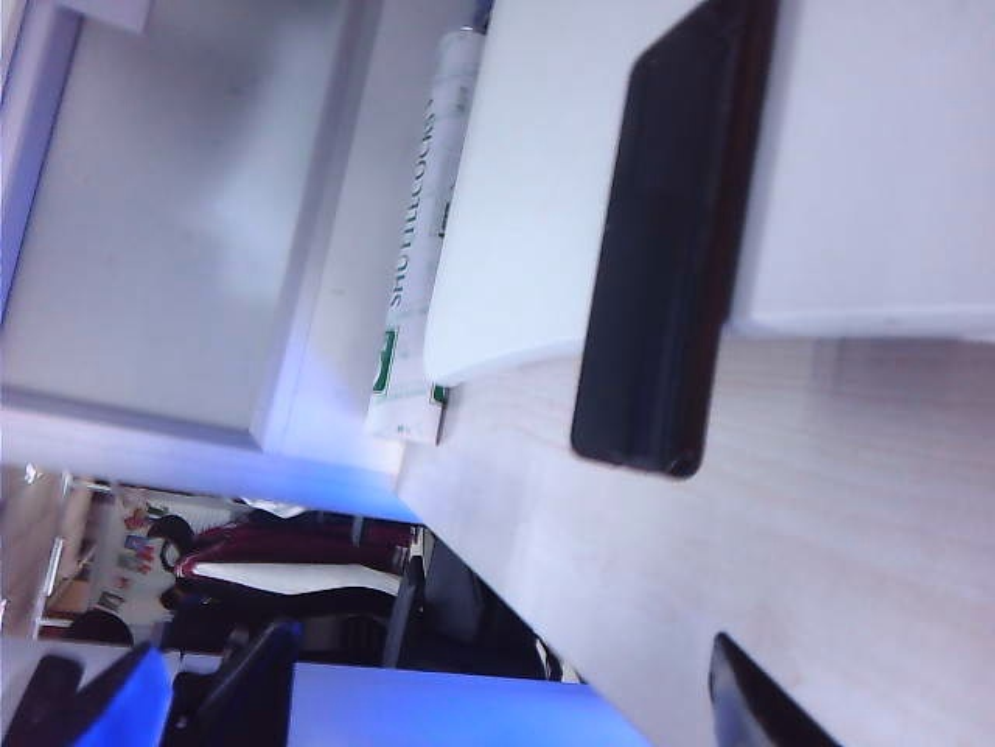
Question: How far across, left or right, is the phone at <669, 251> from the jaws?
Answer: 57 mm right

Question: How far ahead of your fingertips is the phone at <669, 251>, counting only the way the gripper faces?
Answer: Approximately 148 mm

